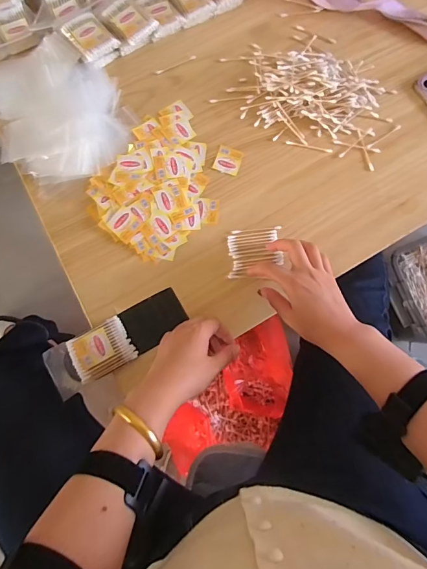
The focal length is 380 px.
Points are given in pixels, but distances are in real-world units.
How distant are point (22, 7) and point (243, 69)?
34.4 cm

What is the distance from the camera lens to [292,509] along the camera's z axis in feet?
1.056

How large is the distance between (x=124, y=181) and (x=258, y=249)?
8.54 inches

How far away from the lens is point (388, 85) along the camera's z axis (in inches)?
22.71

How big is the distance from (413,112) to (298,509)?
57.0cm

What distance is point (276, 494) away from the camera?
359mm

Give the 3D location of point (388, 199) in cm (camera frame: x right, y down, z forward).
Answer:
(26.3, -13.0, 56.0)

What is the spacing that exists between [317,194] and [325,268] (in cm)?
12.8

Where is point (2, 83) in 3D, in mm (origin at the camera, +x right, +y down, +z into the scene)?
(-311, -295, 509)

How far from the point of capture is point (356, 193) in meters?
0.553

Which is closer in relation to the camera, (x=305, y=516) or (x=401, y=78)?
(x=305, y=516)

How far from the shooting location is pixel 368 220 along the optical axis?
0.551 meters

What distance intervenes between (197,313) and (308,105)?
14.05 inches

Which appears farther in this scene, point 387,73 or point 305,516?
point 387,73

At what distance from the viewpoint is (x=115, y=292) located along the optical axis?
1.721 ft

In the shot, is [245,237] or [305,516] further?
[245,237]

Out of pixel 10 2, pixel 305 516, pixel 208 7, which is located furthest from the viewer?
pixel 208 7

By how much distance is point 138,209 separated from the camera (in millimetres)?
527

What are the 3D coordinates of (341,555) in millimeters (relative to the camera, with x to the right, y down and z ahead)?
(76, 157, 254)

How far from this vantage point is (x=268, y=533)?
29.1 cm

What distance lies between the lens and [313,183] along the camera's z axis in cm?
55.2

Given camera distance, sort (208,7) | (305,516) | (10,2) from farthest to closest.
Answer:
1. (208,7)
2. (10,2)
3. (305,516)

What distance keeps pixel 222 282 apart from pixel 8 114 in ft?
1.308
